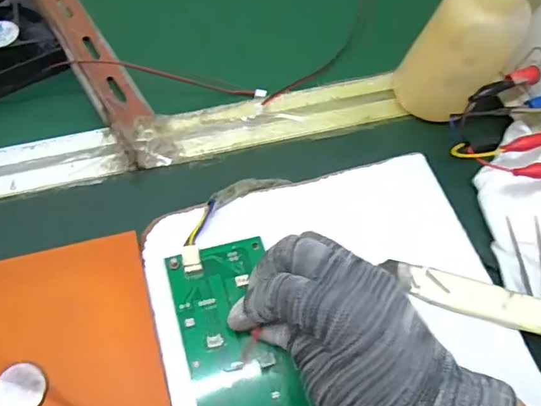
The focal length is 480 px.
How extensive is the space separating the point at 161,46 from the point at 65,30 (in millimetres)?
109

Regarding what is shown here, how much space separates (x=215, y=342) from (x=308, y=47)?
366 millimetres

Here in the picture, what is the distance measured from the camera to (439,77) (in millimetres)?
367

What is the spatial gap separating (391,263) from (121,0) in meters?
0.34

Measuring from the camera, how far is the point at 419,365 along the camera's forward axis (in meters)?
0.24

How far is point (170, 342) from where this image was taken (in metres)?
0.28

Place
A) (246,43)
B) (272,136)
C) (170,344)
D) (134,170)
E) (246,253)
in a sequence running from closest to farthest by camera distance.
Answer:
(170,344)
(246,253)
(134,170)
(272,136)
(246,43)

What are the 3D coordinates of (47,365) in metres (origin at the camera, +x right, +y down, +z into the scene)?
(-0.139, 0.101, 0.284)

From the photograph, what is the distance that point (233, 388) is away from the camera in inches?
11.03

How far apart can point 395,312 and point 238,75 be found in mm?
351

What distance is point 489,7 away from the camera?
32.5 centimetres

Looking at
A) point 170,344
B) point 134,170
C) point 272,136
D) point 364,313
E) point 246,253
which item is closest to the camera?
point 364,313

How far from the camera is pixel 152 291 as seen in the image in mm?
295

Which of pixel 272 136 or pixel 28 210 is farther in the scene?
pixel 272 136

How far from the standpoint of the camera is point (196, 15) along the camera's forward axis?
0.49 metres

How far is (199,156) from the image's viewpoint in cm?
36.2

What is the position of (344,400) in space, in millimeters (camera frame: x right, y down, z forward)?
(33, 94, 241)

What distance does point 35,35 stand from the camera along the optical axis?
14.53 inches

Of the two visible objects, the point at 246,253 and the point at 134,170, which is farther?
the point at 134,170

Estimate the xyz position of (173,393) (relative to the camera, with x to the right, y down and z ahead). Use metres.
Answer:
(-0.057, 0.109, 0.274)

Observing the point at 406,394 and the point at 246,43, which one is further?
the point at 246,43

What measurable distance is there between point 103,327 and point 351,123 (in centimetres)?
24.3
